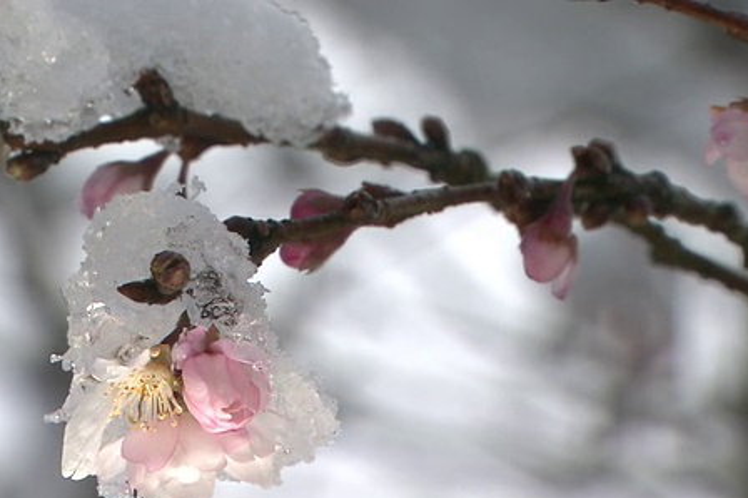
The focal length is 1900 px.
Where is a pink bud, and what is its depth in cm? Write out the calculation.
Position in the image: (553, 244)
Endpoints: (551, 293), (570, 177)
Apparent size = √((570 - 551)² + (293 - 177)²) = 118 px
Actual size ≈ 1.6 cm
Distance from the camera = focal length · actual size / apparent size = 1900 · 1.6 / 118 = 25.8 cm
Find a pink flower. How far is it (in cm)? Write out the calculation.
Position in the image: (181, 433)
Endpoints: (99, 480), (262, 360)
Apparent size = √((262 - 99)² + (480 - 360)²) = 202 px
Actual size ≈ 2.4 cm
Distance from the camera = focal length · actual size / apparent size = 1900 · 2.4 / 202 = 22.6 cm
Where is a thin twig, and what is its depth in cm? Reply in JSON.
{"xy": [708, 268], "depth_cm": 28.3}
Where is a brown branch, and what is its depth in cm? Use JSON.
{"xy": [521, 211], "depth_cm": 25.8}
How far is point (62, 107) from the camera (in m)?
0.236
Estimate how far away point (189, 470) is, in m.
0.234
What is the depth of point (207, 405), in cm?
22.0
